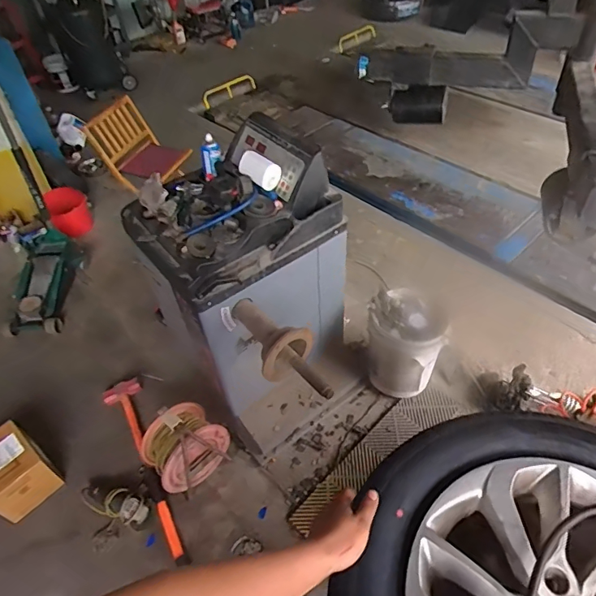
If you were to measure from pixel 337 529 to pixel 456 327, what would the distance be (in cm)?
165.4

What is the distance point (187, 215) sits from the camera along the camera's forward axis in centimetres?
137.6

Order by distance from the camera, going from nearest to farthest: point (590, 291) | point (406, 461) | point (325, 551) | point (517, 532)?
point (325, 551) → point (517, 532) → point (406, 461) → point (590, 291)

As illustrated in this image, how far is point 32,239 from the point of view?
242.7 cm

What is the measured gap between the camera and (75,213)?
93.67 inches

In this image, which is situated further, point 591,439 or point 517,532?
point 591,439

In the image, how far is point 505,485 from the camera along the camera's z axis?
73.4 centimetres

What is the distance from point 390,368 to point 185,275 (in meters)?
0.86

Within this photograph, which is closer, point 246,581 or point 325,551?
point 246,581

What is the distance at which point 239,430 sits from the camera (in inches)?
68.65

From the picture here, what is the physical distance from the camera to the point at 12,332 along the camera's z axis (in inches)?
87.01

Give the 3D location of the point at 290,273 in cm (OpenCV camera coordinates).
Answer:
(-2.4, -7.7, 143.2)

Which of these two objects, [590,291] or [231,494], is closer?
[231,494]

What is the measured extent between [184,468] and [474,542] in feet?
3.22

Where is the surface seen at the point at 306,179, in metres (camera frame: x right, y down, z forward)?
(0.025, -0.352, 1.365)

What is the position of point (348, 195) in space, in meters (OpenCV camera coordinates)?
(0.281, -0.570, 2.541)

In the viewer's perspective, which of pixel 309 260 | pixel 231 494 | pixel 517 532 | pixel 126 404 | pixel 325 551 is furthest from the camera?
pixel 126 404

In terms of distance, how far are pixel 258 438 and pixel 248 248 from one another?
778 mm

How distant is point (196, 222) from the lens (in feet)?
4.53

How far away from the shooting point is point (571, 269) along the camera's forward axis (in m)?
2.24

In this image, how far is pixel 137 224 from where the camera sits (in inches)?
58.02

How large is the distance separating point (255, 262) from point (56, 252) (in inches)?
52.47

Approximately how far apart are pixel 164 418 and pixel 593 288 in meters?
1.99
